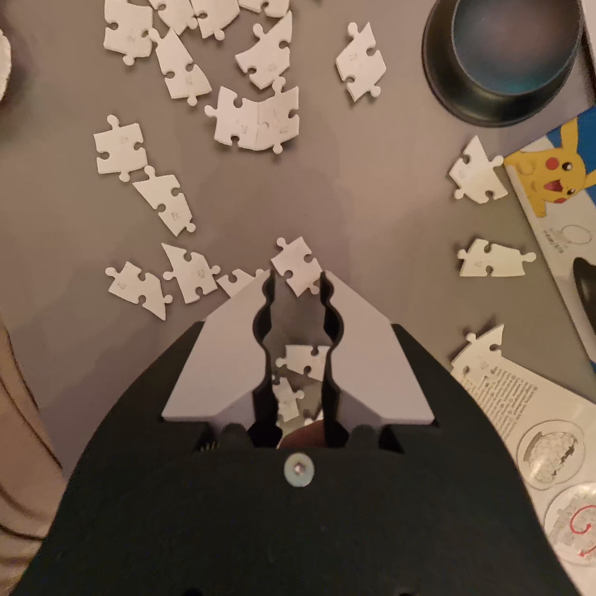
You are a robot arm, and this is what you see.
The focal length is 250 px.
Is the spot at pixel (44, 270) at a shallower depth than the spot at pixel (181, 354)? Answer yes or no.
no
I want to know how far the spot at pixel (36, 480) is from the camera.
20.5 cm
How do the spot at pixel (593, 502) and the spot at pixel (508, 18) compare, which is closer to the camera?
the spot at pixel (508, 18)
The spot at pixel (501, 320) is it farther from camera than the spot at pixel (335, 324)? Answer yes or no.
yes
